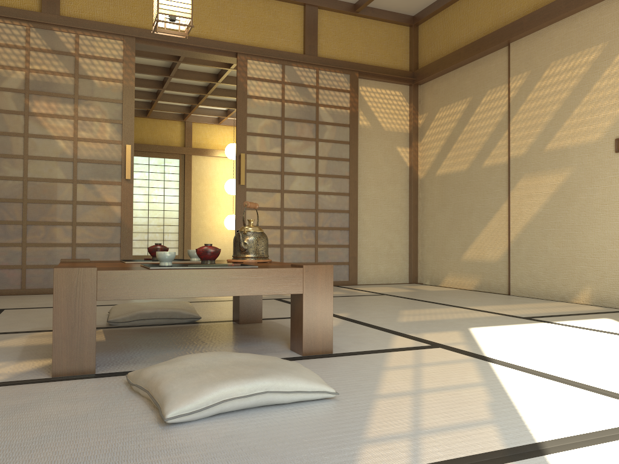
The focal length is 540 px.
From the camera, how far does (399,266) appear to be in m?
5.96

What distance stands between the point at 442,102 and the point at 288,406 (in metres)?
4.84

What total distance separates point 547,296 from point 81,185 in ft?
13.1

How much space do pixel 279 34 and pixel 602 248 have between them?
11.7ft

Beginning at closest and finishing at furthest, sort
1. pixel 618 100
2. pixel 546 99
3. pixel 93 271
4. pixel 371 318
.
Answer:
1. pixel 93 271
2. pixel 371 318
3. pixel 618 100
4. pixel 546 99

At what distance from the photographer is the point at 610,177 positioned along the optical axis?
385 centimetres

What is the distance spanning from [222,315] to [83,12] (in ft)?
10.5

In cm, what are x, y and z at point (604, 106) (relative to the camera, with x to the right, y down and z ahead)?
(214, -91, 390)

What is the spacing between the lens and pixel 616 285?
379 centimetres

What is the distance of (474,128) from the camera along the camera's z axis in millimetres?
5202

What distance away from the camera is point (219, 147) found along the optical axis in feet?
36.7

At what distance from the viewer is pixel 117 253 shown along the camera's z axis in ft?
15.4

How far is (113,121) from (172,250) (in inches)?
249

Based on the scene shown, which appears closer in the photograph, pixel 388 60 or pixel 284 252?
pixel 284 252

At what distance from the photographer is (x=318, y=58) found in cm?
553

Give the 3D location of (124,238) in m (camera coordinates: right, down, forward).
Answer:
(-1.62, 0.06, 4.70)

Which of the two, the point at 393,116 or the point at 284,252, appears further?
the point at 393,116

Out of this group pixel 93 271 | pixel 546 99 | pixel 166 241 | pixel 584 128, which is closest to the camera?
pixel 93 271

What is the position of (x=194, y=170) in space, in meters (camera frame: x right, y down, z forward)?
(-2.35, -1.26, 10.99)

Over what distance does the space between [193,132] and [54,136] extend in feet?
21.7

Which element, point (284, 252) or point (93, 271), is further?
point (284, 252)

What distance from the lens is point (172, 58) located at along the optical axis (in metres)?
7.28

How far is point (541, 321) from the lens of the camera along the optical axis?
3053 millimetres
